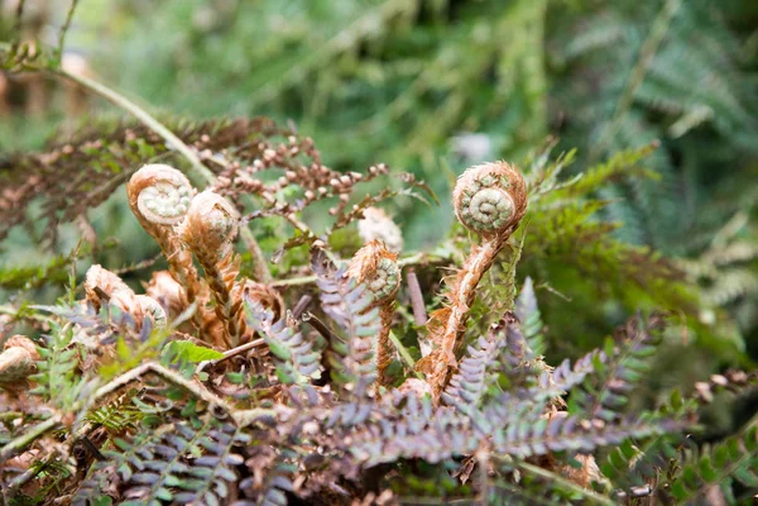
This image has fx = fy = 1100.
Query: How far is the brown fuzzy stalk @ (490,220) from the curled fern head @ (490,199)?
Result: Approximately 0.011 metres
Query: How long is the brown fuzzy stalk @ (490,220) physically?
Result: Approximately 0.119 metres
Query: Planning a pinch grasp on the curled fern head @ (490,199): how wide is it?
Result: Approximately 0.036 metres
Query: What's the distance from my viewpoint to the brown fuzzy stalk @ (490,220)?
Result: Approximately 0.529 metres
